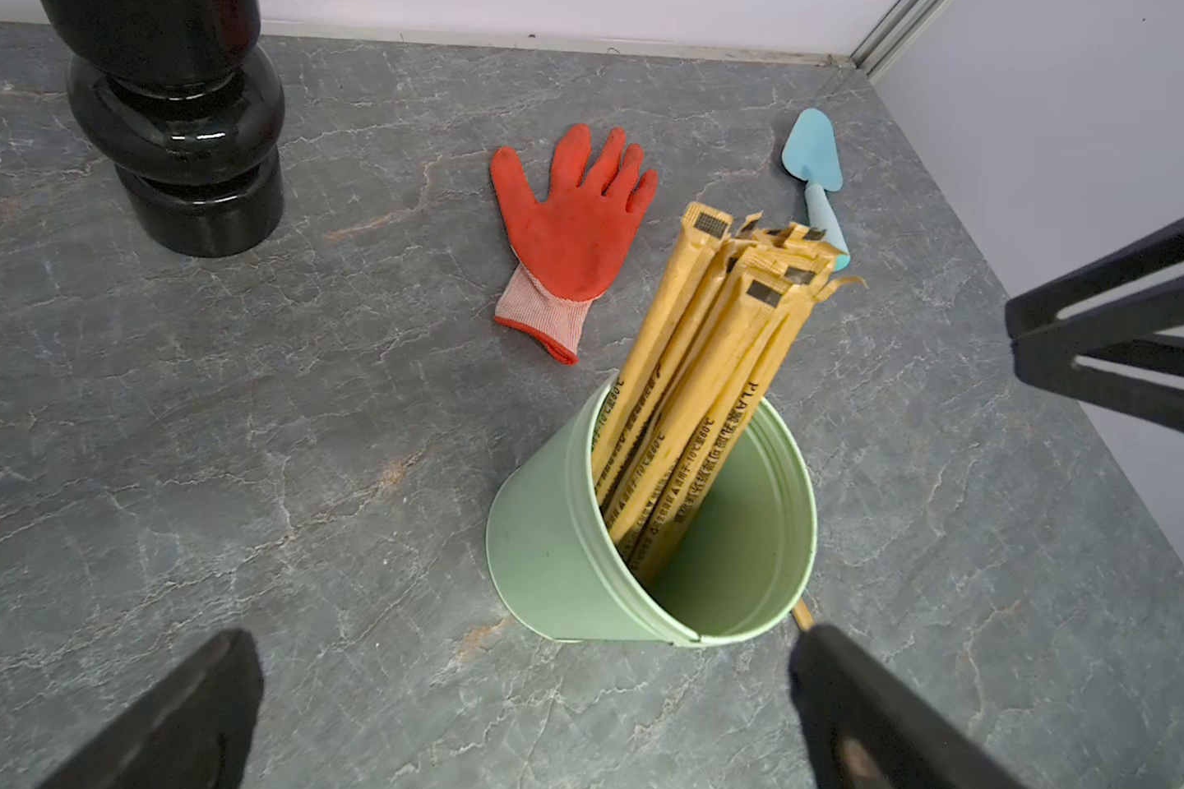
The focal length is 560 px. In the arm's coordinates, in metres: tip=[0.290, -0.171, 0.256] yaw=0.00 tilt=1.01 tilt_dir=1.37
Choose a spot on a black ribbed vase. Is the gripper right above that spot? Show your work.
Black ribbed vase: pixel (176, 91)
Where the gripper would land: (382, 673)
Error right in the image: about -0.136 m
Error up in the image: about 0.229 m
Image right, in the arm's axes = (cos(yaw), sin(yaw)) = (cos(0.00), sin(0.00)) = (1.000, 0.000)
Image up, in the arm's axes = (-sin(yaw), cos(yaw)) = (0.000, 1.000)
Move = error right * image right + error up * image up = -0.136 * (1.000, 0.000) + 0.229 * (0.000, 1.000) = (-0.136, 0.229) m
New position = tip + move = (0.290, -0.171) + (-0.136, 0.229) = (0.154, 0.058) m
Distance to move = sqrt((-0.136)^2 + 0.229^2) = 0.266 m
Lined up (within 0.02 m)? 0.266 >= 0.02, so no
